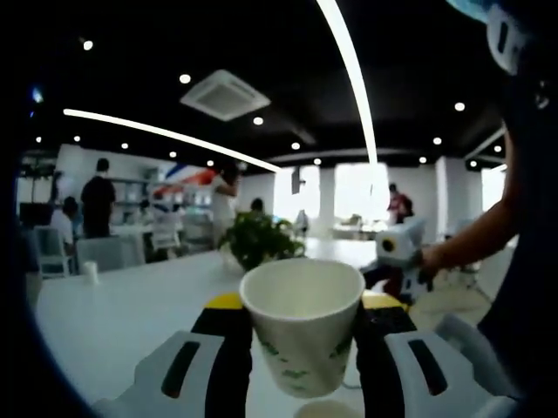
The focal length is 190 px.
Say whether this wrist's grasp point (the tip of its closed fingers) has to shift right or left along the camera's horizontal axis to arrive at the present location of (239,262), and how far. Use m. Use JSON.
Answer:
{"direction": "left", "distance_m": 0.258}

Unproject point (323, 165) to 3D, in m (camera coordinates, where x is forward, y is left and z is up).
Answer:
(5.604, -0.793, 1.509)

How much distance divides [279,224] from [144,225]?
2525 millimetres

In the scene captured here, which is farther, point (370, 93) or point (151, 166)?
point (151, 166)

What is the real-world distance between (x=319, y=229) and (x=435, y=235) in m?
3.464

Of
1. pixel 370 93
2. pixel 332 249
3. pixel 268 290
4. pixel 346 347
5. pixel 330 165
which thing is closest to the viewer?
pixel 346 347

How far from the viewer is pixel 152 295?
1.564ft

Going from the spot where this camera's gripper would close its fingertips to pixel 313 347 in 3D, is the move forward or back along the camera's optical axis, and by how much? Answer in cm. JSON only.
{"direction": "back", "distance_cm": 4.9}

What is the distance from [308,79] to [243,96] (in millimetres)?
894

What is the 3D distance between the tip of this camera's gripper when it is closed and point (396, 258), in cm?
22.9

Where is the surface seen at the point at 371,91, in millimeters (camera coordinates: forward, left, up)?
(2159, -1089, 1820)

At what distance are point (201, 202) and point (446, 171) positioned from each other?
6.530 metres

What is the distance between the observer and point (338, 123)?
3326mm

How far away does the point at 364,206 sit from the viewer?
5021 mm

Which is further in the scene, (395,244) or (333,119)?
(333,119)

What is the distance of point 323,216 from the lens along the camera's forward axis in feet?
18.178

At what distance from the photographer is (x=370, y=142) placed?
10.992 feet

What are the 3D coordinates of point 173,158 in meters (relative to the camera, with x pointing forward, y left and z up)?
(4.388, 3.690, 1.639)

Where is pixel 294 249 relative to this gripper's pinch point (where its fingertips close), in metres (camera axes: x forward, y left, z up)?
(0.700, 0.016, -0.110)

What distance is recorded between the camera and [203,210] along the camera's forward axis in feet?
15.786

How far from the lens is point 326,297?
4.71 inches

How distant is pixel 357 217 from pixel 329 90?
2.886 m

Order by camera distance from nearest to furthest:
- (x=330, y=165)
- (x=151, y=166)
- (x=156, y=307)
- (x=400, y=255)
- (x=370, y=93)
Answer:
(x=400, y=255) → (x=156, y=307) → (x=370, y=93) → (x=151, y=166) → (x=330, y=165)

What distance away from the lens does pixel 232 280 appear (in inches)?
29.80

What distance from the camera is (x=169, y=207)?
4.207 meters

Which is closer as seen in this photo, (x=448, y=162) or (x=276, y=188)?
(x=448, y=162)

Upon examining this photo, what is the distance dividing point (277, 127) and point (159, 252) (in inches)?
127.92
